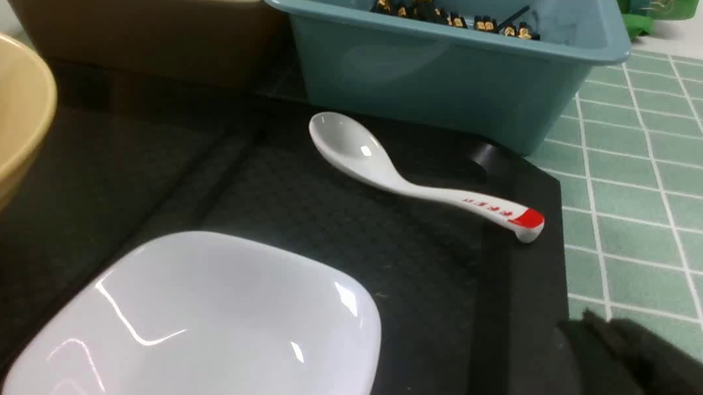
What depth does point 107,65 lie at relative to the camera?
0.460 m

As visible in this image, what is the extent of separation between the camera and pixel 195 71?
443 mm

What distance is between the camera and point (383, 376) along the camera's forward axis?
0.854 ft

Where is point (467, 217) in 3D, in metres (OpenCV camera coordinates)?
(0.069, 0.012, 0.351)

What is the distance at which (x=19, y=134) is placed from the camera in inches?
11.03

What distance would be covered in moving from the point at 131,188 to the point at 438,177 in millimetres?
188

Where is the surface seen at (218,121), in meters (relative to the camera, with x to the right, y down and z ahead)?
(-0.093, -0.053, 0.424)

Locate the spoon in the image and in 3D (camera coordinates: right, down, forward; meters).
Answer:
(411, 189), at (0.036, -0.005, 0.350)

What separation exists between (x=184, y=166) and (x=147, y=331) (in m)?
0.146

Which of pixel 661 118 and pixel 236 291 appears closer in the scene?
pixel 236 291

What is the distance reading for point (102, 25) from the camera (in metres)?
0.424

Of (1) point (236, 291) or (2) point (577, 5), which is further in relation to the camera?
(2) point (577, 5)

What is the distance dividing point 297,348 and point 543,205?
0.158 m

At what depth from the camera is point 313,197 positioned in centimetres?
36.2

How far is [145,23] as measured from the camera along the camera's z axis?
412 millimetres

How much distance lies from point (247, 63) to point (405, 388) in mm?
271

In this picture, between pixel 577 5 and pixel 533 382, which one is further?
pixel 577 5

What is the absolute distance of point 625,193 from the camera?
14.98 inches
